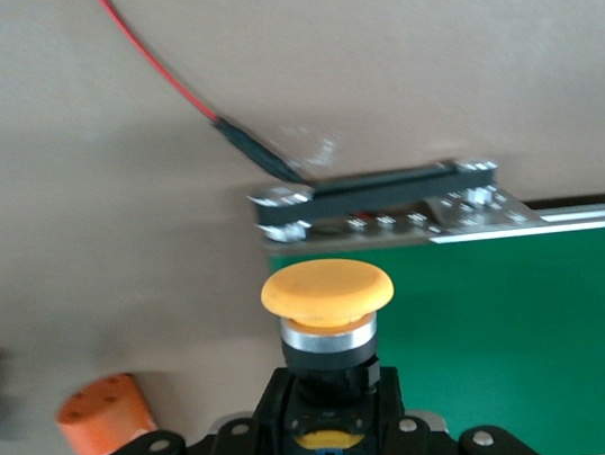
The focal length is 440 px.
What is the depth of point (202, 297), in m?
0.285
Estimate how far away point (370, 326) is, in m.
0.129
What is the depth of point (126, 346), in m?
0.296
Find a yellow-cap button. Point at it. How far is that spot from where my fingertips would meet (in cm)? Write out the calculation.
Where the fingertips would meet: pixel (336, 392), depth ~ 16.4 cm
Yellow-cap button: pixel (328, 293), depth ~ 12.6 cm
Forward = object depth - fingertip depth = 12.6 - 16.4 = -3.8 cm
Right of the fingertips ~ 0.0 cm
Down from the fingertips ~ -4.3 cm
Total distance = sqrt(forward**2 + right**2 + down**2) = sqrt((-3.8)**2 + 0.0**2 + (-4.3)**2) = 5.7 cm
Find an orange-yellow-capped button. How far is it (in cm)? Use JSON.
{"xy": [106, 413], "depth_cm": 26.9}
